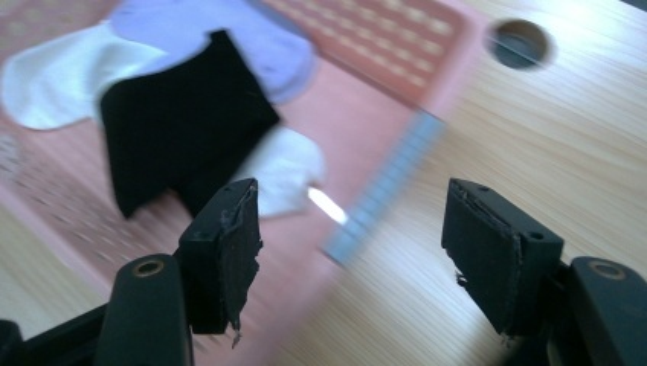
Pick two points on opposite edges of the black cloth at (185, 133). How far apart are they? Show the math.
Actual span ≈ 10.6 cm
Edges: (111, 172), (263, 93)
Span in pixels = √((263 − 111)² + (172 − 93)²) = 171 px
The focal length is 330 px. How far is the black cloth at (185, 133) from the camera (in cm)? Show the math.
Depth = focal length × actual span ÷ span in pixels = 330 × 10.6 ÷ 171 = 20.5 cm
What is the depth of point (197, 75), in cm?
23.3
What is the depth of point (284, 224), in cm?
22.0
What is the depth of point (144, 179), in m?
0.20
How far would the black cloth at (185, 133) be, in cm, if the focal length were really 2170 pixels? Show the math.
Depth = focal length × actual span ÷ span in pixels = 2170 × 10.6 ÷ 171 = 134.5 cm
